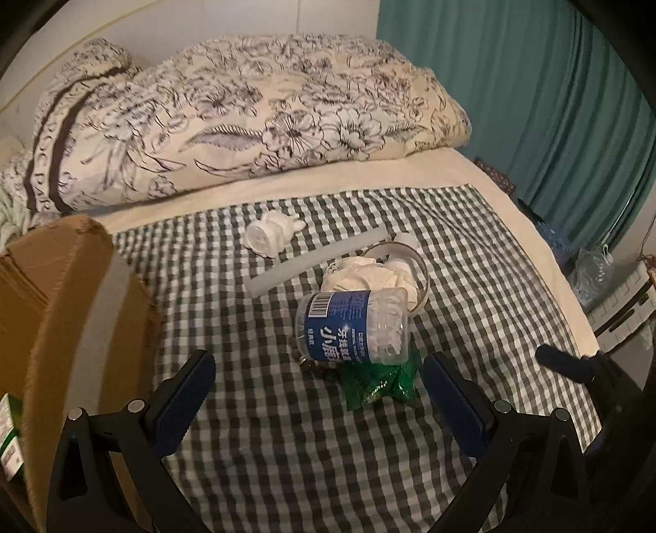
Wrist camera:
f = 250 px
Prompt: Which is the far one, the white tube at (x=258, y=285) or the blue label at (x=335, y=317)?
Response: The white tube.

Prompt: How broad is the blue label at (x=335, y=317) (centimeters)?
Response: 4.8 cm.

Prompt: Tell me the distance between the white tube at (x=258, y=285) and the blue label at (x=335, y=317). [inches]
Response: 4.7 in.

